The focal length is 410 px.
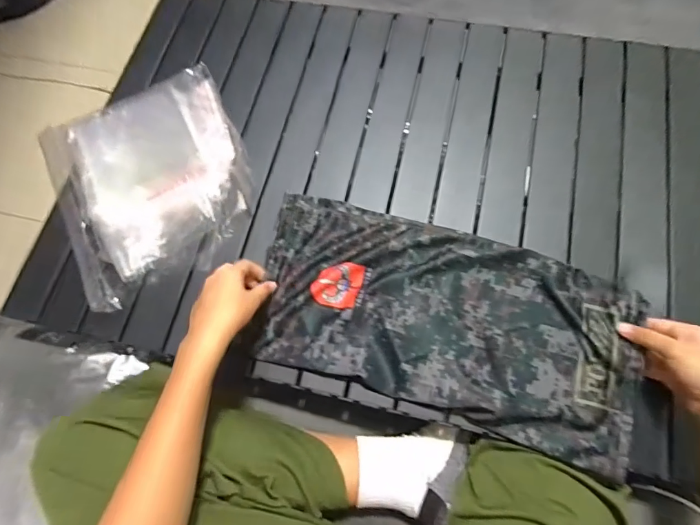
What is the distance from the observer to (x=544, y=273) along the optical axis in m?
0.491

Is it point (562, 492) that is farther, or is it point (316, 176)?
point (316, 176)

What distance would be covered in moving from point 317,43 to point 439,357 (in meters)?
0.521

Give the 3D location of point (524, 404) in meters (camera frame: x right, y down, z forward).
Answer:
(0.190, 0.155, 0.440)

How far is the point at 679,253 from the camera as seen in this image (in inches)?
19.55

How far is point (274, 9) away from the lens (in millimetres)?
682

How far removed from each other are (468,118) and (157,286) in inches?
19.25

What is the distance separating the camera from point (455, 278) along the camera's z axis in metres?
0.505

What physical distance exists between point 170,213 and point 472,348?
1.395ft

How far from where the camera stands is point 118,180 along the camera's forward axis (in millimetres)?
556

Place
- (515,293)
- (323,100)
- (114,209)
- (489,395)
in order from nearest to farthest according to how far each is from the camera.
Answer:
(489,395) < (515,293) < (114,209) < (323,100)

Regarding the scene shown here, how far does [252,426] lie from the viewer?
42.3cm

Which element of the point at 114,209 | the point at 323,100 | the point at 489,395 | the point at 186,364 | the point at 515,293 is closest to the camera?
the point at 186,364

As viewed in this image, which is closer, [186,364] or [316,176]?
[186,364]

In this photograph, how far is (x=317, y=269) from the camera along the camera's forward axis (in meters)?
0.512

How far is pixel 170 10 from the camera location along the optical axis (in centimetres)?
68.9

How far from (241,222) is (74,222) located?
0.219 m

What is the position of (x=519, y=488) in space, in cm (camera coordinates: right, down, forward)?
(17.9, 23.9, 42.9)

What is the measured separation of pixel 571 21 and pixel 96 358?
56.06 inches

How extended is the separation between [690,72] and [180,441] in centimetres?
80.7

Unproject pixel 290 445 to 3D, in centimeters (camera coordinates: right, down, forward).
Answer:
(-6.3, 19.5, 43.5)

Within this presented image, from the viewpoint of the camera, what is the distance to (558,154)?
21.99 inches
